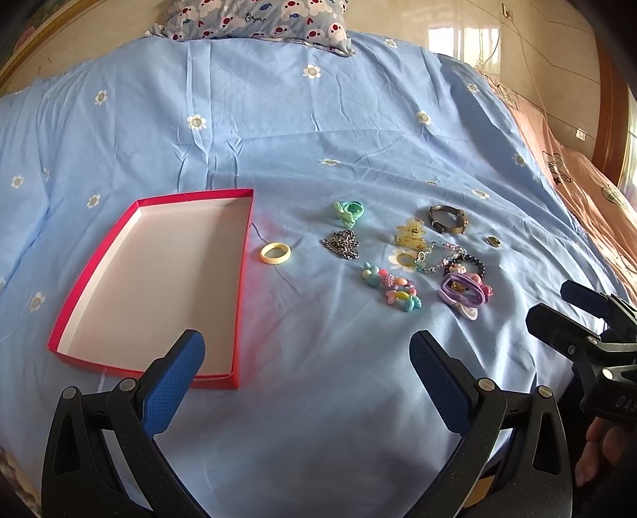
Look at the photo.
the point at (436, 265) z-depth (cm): 25.5
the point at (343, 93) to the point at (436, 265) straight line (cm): 51.8
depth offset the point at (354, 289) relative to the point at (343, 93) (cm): -29.1
